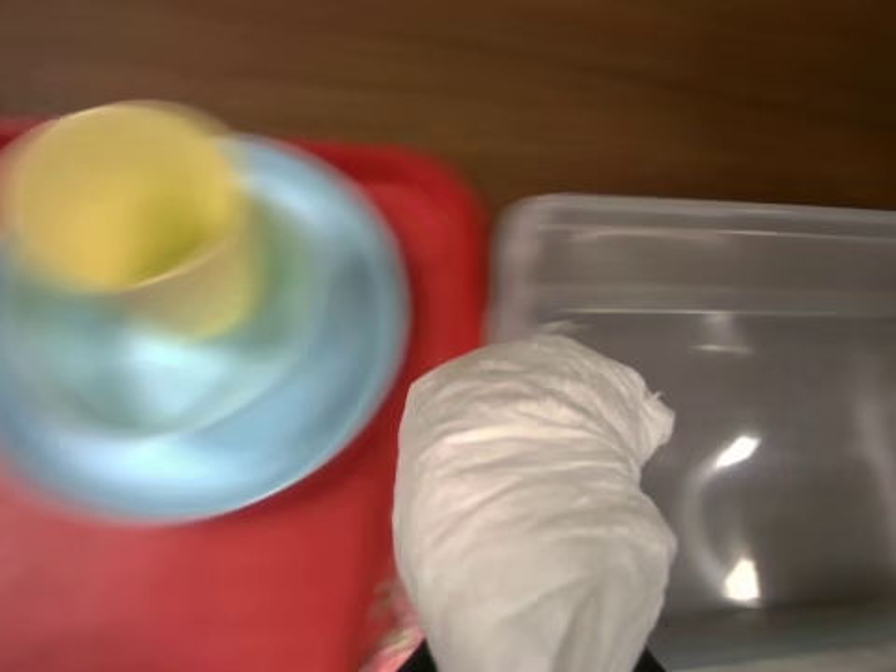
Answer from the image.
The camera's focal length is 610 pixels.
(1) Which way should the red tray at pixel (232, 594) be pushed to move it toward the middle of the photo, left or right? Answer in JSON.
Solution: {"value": "right"}
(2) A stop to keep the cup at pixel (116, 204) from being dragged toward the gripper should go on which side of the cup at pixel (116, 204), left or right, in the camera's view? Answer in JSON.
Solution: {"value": "right"}
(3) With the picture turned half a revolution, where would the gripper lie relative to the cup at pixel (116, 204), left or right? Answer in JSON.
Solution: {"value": "left"}
